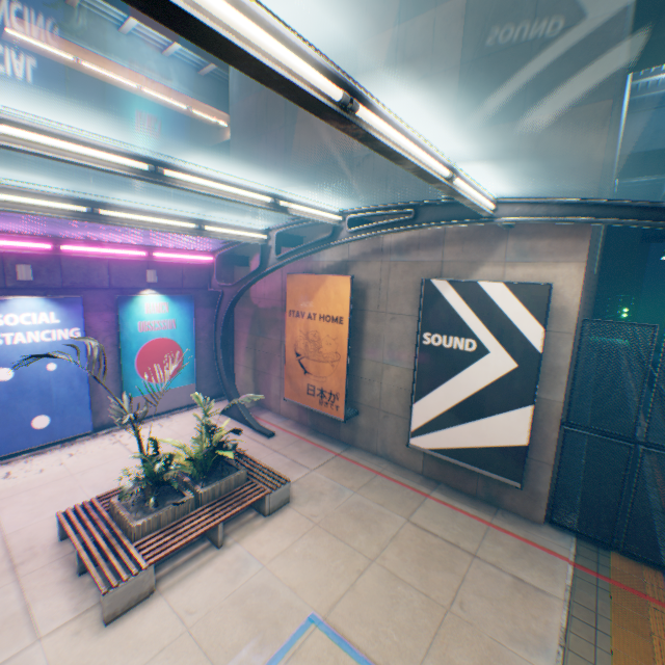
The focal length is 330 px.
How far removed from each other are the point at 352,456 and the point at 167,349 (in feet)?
25.2

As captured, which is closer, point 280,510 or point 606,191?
point 280,510

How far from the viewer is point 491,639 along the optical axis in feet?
17.1

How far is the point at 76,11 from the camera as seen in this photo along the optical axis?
1266cm

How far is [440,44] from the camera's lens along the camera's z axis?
809cm

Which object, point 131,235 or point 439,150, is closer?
point 439,150

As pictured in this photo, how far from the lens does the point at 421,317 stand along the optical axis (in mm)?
8195

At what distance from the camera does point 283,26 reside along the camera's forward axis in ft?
36.6

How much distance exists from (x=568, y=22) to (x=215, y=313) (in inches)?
514

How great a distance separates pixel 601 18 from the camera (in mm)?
6258

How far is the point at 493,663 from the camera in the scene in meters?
4.88

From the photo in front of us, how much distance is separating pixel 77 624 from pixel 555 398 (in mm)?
9639

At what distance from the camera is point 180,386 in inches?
505

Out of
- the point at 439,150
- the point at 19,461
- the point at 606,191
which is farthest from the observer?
the point at 606,191

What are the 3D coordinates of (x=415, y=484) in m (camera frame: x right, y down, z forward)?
(2.25, 4.15, 9.07)

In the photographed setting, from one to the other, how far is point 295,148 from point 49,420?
11.5 m

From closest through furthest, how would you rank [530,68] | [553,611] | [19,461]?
[553,611], [530,68], [19,461]

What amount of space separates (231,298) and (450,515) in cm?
945

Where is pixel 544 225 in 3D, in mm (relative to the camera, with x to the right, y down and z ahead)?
(4561, -2286, 7137)

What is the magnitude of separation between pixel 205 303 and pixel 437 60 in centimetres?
1079

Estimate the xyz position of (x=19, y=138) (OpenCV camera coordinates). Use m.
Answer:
(-3.62, -2.24, 3.84)

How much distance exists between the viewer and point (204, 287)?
518 inches

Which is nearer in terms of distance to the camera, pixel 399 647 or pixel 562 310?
pixel 399 647
